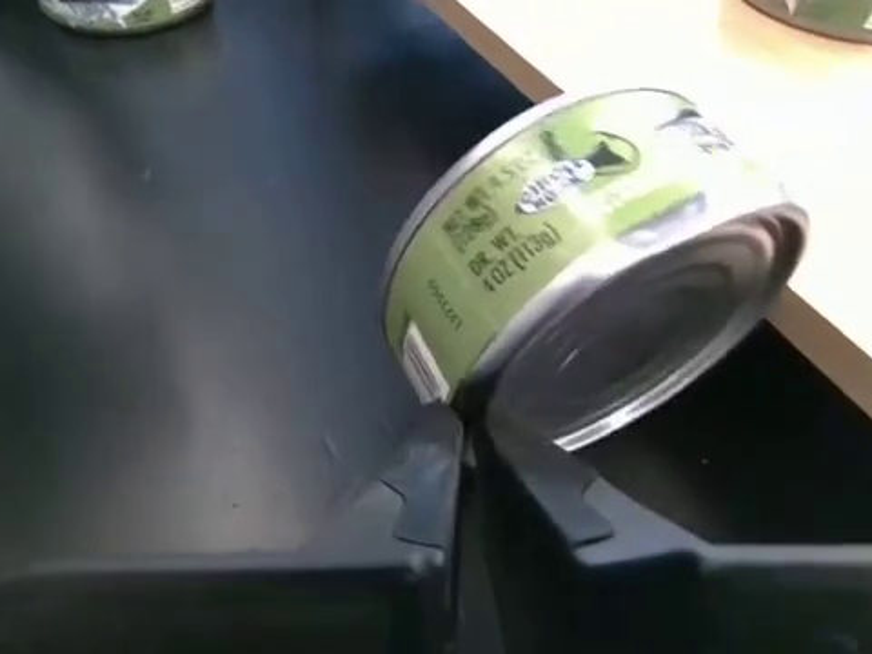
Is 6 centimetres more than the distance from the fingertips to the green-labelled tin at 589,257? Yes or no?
yes
